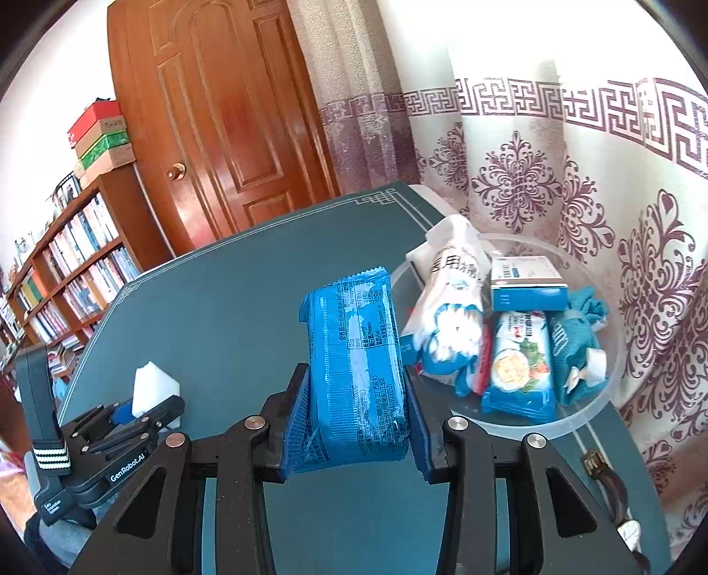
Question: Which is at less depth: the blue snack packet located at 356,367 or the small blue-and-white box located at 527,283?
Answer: blue snack packet

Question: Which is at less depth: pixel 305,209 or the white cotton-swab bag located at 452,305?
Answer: white cotton-swab bag located at 452,305

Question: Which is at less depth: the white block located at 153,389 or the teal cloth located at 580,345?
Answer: teal cloth

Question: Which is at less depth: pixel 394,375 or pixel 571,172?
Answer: pixel 394,375

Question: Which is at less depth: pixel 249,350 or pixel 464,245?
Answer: pixel 464,245

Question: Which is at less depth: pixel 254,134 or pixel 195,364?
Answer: pixel 195,364

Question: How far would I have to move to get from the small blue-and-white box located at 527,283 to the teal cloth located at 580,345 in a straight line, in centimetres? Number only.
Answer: 6.4

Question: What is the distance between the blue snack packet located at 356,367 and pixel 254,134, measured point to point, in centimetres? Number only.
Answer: 102.7

